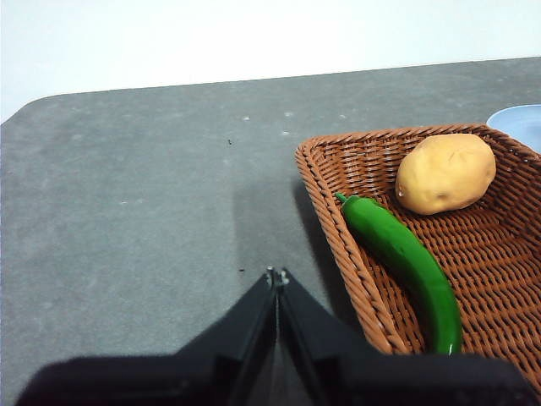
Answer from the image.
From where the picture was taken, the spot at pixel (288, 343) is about 4.0 inches away.
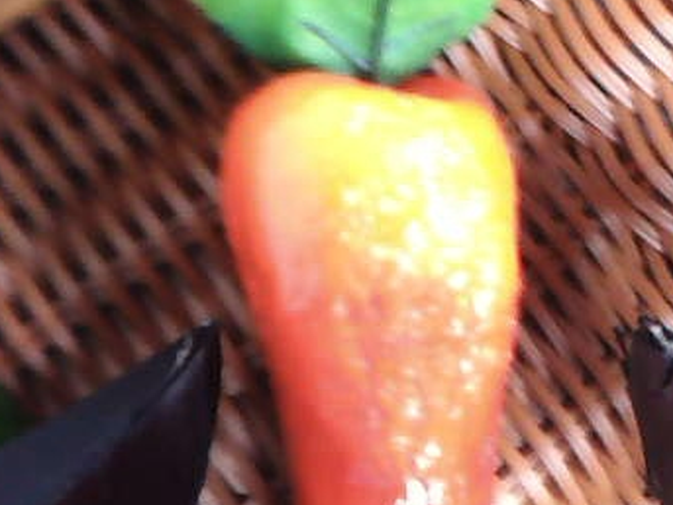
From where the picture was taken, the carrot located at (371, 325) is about 4.5 inches away.
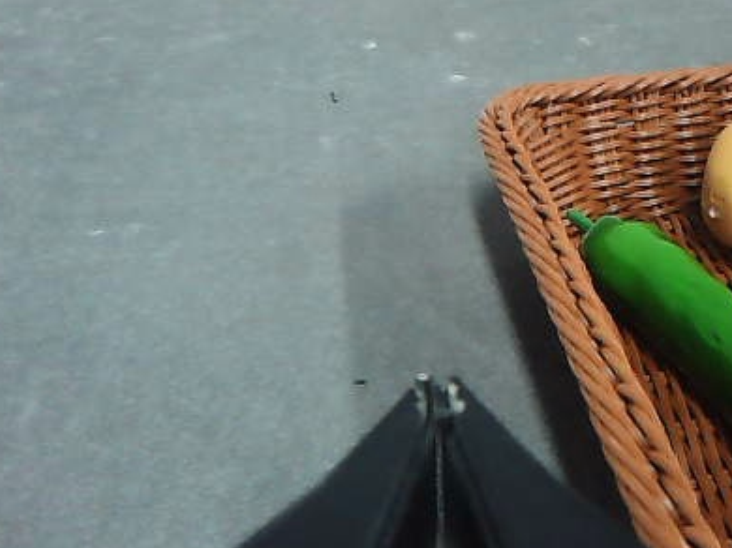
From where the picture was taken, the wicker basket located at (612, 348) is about 8.5 inches away.
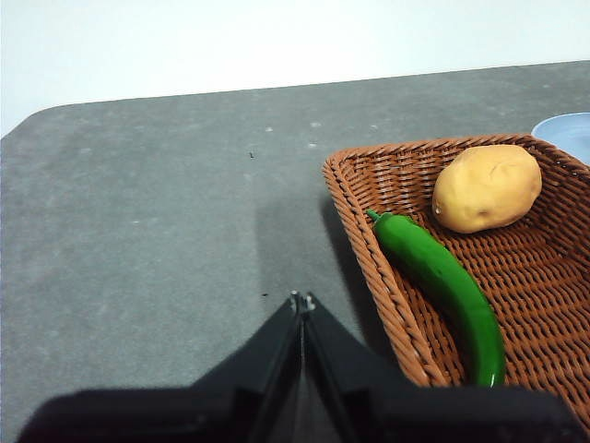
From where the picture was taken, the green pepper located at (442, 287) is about 10.0 inches away.
